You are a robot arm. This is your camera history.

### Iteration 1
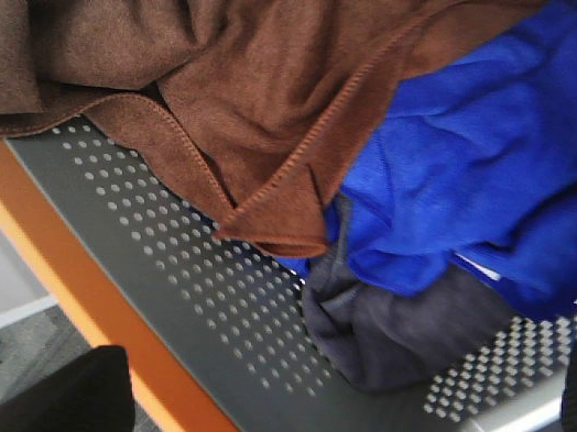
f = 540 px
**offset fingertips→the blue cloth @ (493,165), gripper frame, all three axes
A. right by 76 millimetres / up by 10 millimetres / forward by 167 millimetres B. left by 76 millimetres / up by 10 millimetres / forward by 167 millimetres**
A. right by 76 millimetres / up by 10 millimetres / forward by 167 millimetres


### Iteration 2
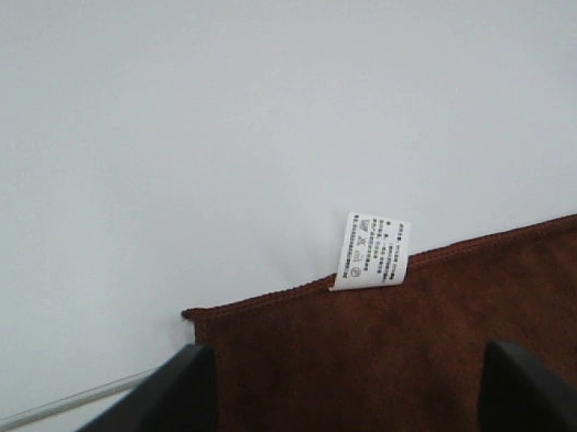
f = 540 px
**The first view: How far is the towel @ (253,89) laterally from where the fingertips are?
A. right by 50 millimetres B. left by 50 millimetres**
B. left by 50 millimetres

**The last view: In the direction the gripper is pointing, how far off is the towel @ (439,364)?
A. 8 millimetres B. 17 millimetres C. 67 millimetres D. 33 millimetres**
C. 67 millimetres

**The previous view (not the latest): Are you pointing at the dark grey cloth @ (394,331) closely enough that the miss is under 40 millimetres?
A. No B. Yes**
A. No

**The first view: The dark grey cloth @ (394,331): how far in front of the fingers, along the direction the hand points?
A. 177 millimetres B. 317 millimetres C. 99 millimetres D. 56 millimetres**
A. 177 millimetres

